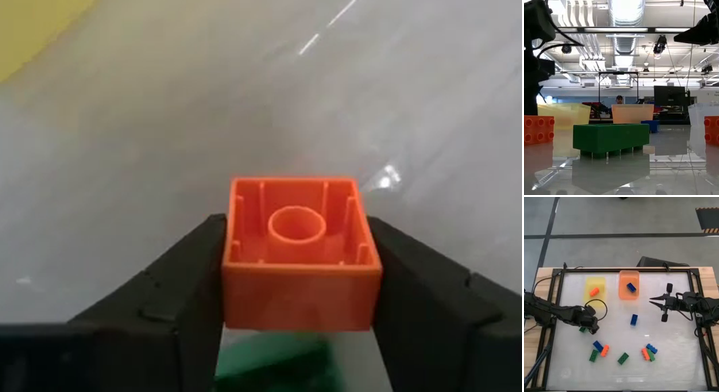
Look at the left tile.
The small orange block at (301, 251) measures 1.2 in across.
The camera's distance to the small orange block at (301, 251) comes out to 3.6 in.
